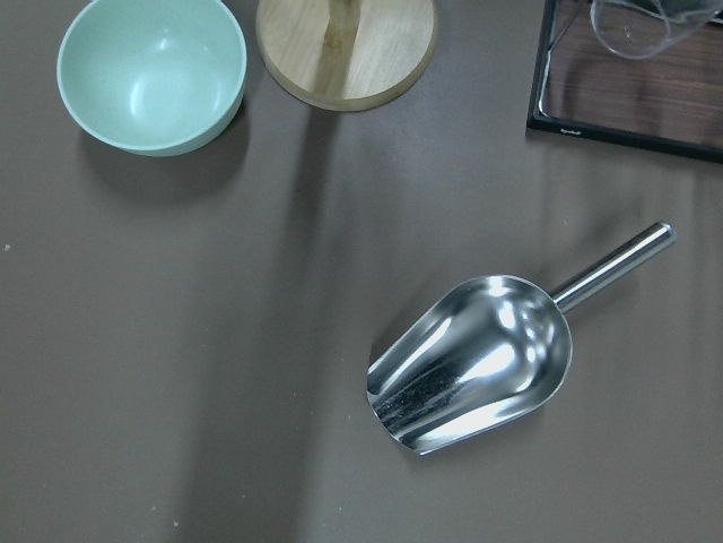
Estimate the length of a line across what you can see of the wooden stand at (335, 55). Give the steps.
Physical span ≈ 13.6 cm
Opposite edges: (262, 55), (430, 55)
Span in pixels = 430 - 262 = 168 px
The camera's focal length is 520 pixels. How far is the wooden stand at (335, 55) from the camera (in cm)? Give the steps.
Distance = focal length * physical span / span in pixels = 520 * 13.6 / 168 = 42.1 cm
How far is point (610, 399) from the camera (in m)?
0.389
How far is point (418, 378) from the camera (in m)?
0.370
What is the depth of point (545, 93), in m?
0.422
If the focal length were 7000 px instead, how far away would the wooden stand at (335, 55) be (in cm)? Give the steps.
Distance = focal length * physical span / span in pixels = 7000 * 13.6 / 168 = 566.7 cm
